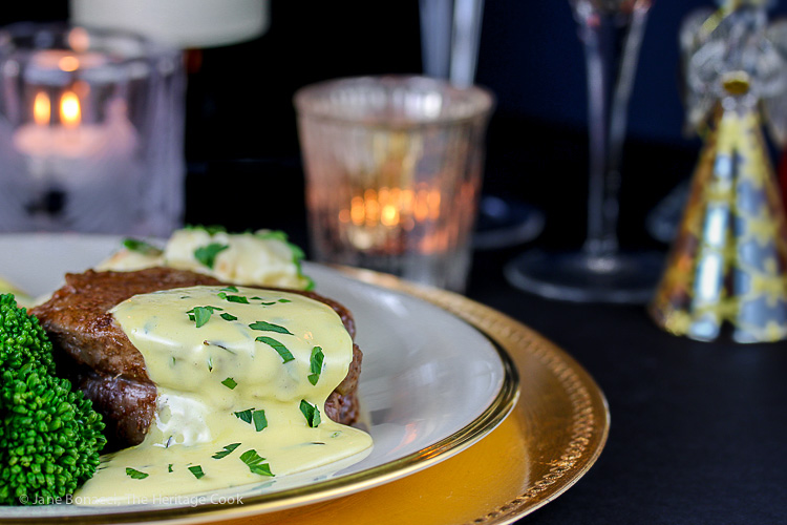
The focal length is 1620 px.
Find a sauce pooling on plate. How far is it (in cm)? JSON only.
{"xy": [230, 392], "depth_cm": 44.0}
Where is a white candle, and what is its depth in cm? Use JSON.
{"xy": [77, 145], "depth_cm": 62.6}
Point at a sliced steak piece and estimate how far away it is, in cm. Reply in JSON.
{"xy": [125, 362], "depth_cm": 44.8}
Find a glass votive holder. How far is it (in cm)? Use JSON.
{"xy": [394, 173], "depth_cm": 61.0}
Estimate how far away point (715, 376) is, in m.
0.561
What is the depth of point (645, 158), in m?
0.786
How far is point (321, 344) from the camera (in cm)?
44.7
